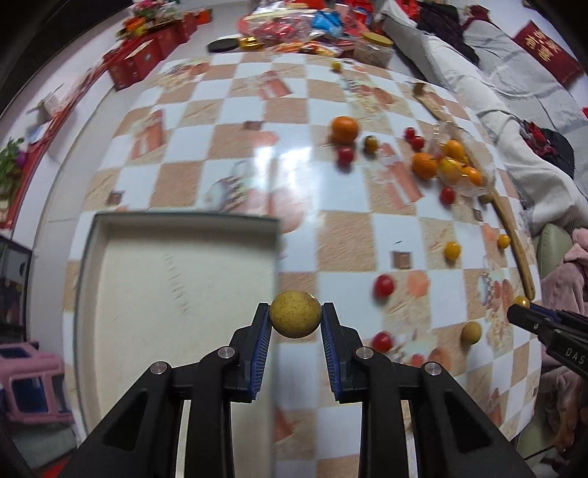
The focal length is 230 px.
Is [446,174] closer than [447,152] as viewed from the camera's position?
Yes

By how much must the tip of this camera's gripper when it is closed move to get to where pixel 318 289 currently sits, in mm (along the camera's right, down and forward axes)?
(21, 1, 78)

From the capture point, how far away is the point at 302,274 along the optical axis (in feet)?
0.695

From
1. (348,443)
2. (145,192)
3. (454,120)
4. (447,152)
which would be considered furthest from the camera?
(454,120)

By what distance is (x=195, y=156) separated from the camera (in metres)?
0.243

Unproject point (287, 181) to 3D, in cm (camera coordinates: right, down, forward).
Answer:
(-0.9, -7.6, 24.1)

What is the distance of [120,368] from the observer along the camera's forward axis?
0.518ft

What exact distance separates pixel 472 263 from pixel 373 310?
16.5 cm

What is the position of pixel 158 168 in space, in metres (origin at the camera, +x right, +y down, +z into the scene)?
(-0.173, -0.103, 0.233)

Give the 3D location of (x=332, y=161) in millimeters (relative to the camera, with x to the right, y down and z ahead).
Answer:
(44, -107, 255)

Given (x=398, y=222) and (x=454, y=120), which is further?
(x=454, y=120)

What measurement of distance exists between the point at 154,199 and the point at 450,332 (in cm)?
37.4

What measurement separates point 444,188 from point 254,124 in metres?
0.266

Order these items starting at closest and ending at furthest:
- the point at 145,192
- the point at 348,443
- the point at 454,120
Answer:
1. the point at 348,443
2. the point at 145,192
3. the point at 454,120

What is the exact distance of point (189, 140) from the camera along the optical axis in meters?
0.250

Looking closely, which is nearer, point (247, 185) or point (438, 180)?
point (247, 185)

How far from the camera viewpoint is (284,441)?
16.1 centimetres

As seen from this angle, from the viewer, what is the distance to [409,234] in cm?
23.5

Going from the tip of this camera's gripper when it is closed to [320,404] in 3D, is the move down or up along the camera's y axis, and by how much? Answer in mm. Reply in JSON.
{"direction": "down", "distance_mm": 108}

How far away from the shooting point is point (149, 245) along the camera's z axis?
0.656 feet

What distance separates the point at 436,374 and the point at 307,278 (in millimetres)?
160

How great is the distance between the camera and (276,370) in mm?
184

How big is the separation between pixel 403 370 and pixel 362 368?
0.016 m

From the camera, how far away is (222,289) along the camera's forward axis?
0.644 feet

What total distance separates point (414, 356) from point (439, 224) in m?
0.162

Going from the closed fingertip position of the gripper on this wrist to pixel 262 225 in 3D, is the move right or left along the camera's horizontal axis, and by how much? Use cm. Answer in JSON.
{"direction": "left", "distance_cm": 3.0}

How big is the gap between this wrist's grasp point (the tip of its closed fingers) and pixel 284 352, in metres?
0.082
